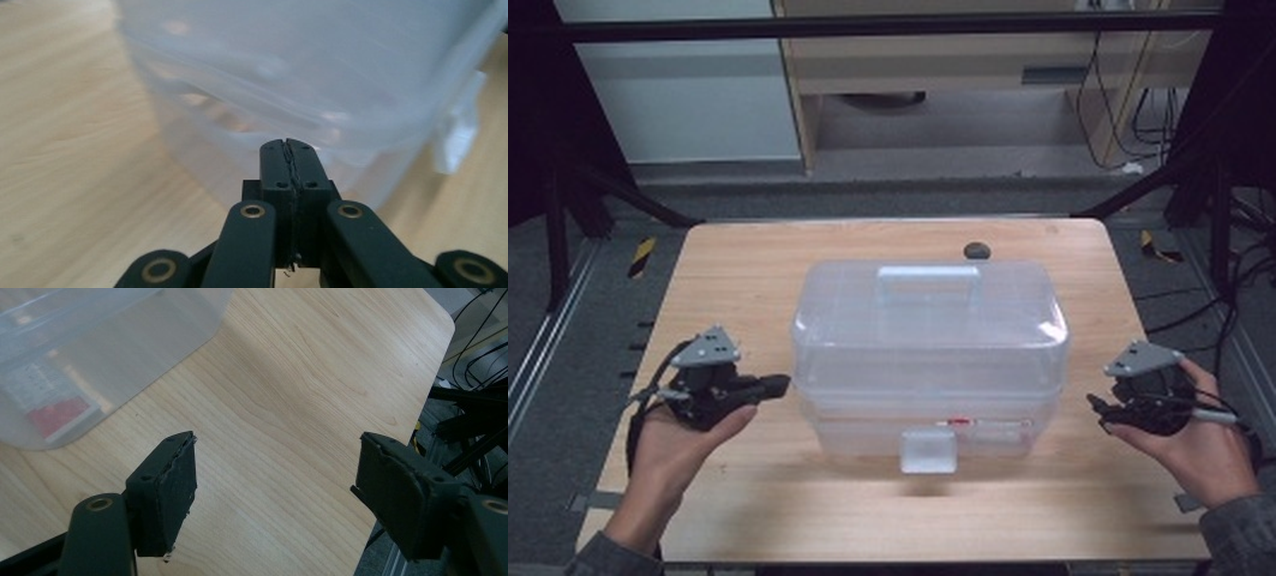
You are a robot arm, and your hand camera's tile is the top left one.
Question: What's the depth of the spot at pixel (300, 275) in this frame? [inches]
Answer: The depth is 8.5 in.

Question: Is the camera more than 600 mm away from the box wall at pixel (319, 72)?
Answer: no

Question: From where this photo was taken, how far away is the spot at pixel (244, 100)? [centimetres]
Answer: Approximately 30.7 cm.

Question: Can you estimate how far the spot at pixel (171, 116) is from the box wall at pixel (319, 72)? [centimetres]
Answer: About 18.2 cm, straight-line.

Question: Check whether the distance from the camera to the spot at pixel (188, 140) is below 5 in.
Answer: no

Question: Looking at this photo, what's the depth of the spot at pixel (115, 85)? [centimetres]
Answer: I'd estimate 30.4 cm.

